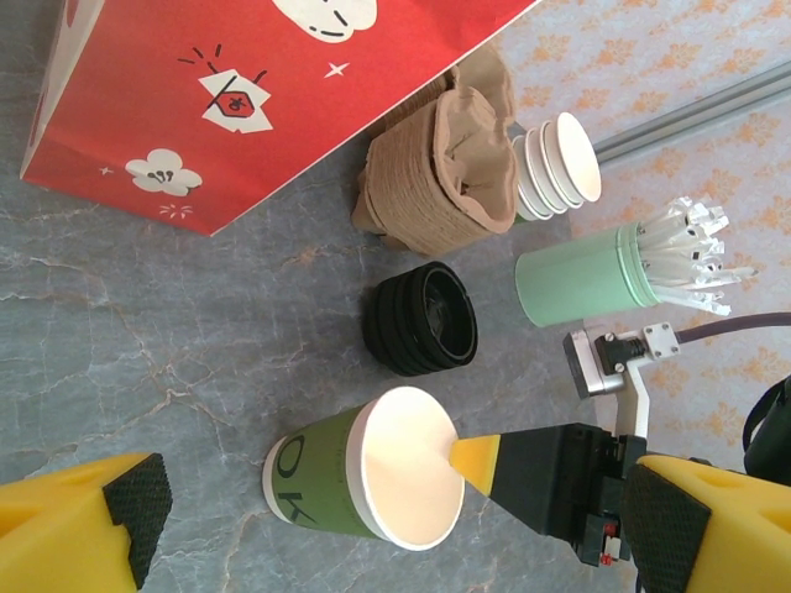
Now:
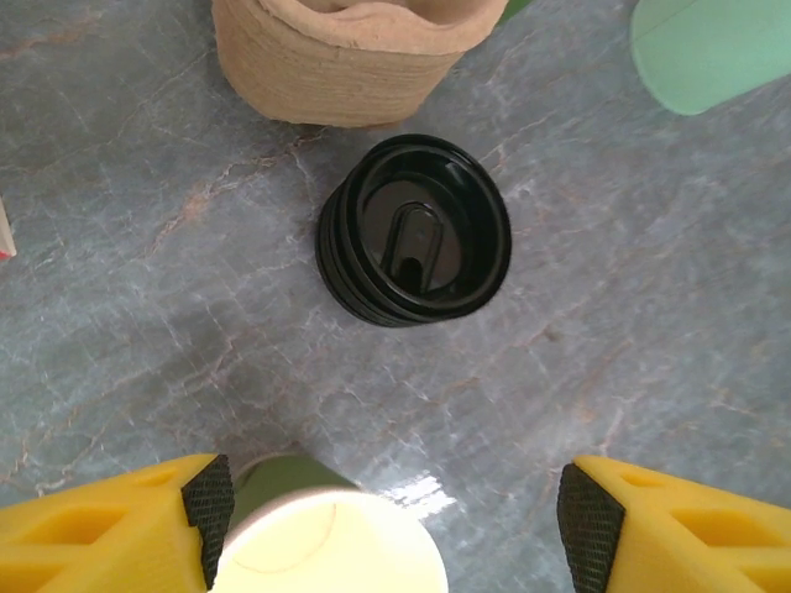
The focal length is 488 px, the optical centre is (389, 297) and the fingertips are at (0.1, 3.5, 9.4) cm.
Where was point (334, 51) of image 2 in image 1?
[453, 209]
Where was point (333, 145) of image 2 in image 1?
[377, 257]
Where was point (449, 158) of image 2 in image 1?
[457, 285]
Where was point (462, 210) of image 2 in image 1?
[454, 316]
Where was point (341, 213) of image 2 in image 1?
[413, 287]
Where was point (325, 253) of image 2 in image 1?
[384, 310]
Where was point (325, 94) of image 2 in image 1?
[424, 226]
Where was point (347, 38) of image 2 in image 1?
[464, 207]
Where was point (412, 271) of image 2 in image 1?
[434, 334]
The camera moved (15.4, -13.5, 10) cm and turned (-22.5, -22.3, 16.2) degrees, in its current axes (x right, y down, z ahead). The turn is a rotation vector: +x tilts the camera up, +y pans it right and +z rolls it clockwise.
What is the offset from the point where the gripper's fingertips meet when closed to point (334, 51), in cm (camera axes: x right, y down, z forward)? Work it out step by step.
Match in image 1: (453, 209)
Lens distortion: small
Without the rotation = (453, 209) rotated by (22.5, 22.3, -16.2) degrees = (630, -103)
Shift in x = 630 − 334 = 296 px
Pixels from centre = 630 − 389 = 241 px
Depth = (focal length × move right − pixels from centre × move ahead) ÷ shift = (488 × 15.4 − 241 × 10) ÷ 296 = (7515.2 − 2410) ÷ 296 = 5105.2 ÷ 296 = 17.2 cm
Right of the camera = (x − centre x) × depth ÷ focal length = (334 − 389) × 17.2 ÷ 488 = -1.9 cm
Down from the camera = (y − centre y) × depth ÷ focal length = (51 − 297) × 17.2 ÷ 488 = -8.7 cm
Offset = (right, down, depth) − fingertips = (-1.9, -8.7, 17.2) − (0.1, 3.5, 9.4) = (-2.0, -12.2, 7.8) cm
Is that point where the fingertips would close? no
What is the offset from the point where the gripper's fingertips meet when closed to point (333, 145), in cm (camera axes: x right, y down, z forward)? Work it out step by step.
Match in image 1: (377, 257)
Lens distortion: small
Without the rotation = (377, 257) rotated by (22.5, 22.3, -16.2) degrees = (541, 12)
Shift in x = 541 − 333 = 208 px
Pixels from centre = 541 − 389 = 152 px
Depth = (focal length × move right − pixels from centre × move ahead) ÷ shift = (488 × 15.4 − 152 × 10) ÷ 208 = (7515.2 − 1520) ÷ 208 = 5995.2 ÷ 208 = 28.8 cm
Right of the camera = (x − centre x) × depth ÷ focal length = (333 − 389) × 28.8 ÷ 488 = -3.3 cm
Down from the camera = (y − centre y) × depth ÷ focal length = (145 − 297) × 28.8 ÷ 488 = -9.0 cm
Offset = (right, down, depth) − fingertips = (-3.3, -9.0, 28.8) − (0.1, 3.5, 9.4) = (-3.4, -12.5, 19.4) cm
Is that point where the fingertips would close? no
